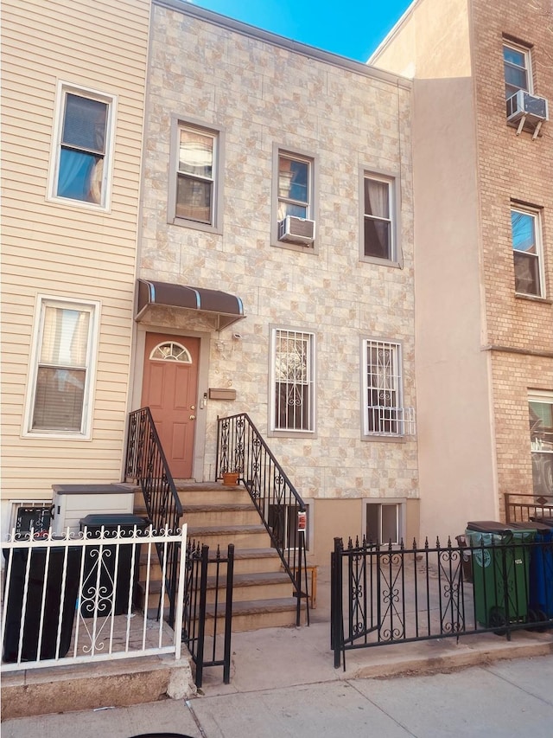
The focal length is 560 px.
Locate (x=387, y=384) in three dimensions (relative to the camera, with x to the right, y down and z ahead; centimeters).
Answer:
(203, 28, 1024)

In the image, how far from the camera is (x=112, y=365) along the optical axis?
26.6 ft

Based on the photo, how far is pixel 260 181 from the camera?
9.69 m

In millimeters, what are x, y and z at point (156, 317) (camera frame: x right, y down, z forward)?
(-1806, -769, 8461)

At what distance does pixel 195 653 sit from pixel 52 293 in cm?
531

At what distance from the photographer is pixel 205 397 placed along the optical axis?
8.68 meters

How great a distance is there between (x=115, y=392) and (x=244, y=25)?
6.83 meters

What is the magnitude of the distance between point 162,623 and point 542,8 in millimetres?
12931

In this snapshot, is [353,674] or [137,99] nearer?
[353,674]

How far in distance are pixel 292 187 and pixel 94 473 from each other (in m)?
5.98

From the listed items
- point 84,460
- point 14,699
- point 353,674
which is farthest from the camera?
point 84,460

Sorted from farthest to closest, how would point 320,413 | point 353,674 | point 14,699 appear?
point 320,413, point 353,674, point 14,699

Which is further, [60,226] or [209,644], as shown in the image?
[60,226]

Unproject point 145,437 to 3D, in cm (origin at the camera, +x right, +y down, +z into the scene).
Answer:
(-171, 89, 732)

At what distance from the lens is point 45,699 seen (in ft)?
12.3

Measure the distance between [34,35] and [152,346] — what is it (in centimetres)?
493

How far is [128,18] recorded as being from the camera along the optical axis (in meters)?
8.98

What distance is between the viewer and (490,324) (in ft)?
30.3

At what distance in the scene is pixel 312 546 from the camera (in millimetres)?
9023

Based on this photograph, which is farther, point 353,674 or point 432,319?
point 432,319

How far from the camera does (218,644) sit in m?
5.13

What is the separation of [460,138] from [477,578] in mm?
7768

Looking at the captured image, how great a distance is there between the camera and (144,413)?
7348 millimetres
